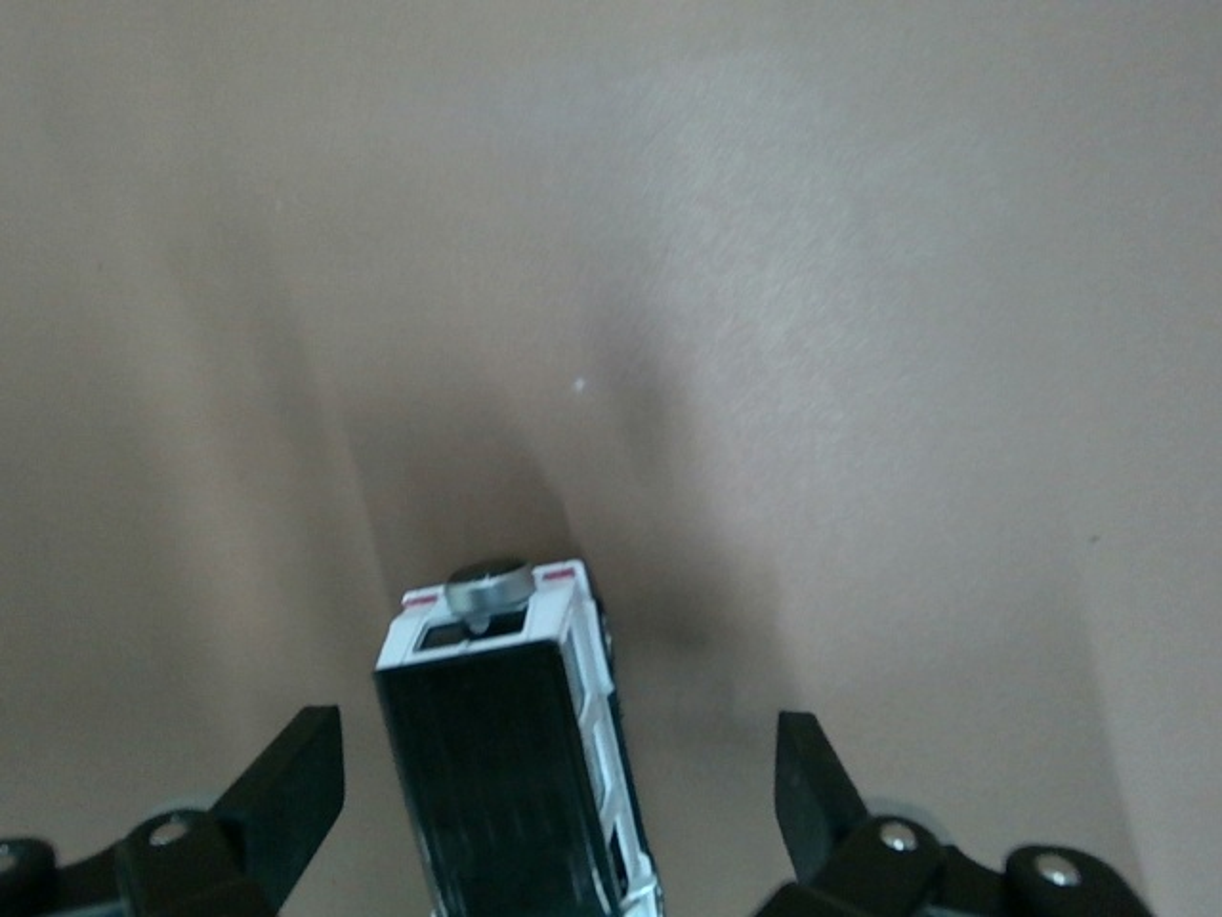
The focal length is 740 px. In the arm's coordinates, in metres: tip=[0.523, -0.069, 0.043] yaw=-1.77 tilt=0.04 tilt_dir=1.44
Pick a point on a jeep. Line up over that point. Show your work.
Jeep: at (508, 738)
Spot straight below the gripper: (567, 727)
Gap right in the image ≈ -0.014 m
Gap up in the image ≈ -0.003 m
Image right, in the arm's axes = (cos(yaw), sin(yaw)) = (cos(-1.77), sin(-1.77)) = (-0.198, -0.980)
Image up, in the arm's axes = (-sin(yaw), cos(yaw)) = (0.980, -0.198)
Move = gap right × image right + gap up × image up = -0.014 × (-0.198, -0.980) + (-0.003) × (0.980, -0.198) = (0.000, 0.014) m
Target = tip + move = (0.523, -0.069) + (0.000, 0.014) = (0.523, -0.055) m
Distance to move = √(0.000² + 0.014²) = 0.014 m
Already lined up (within 0.02 m)? 0.014 < 0.02, so yes
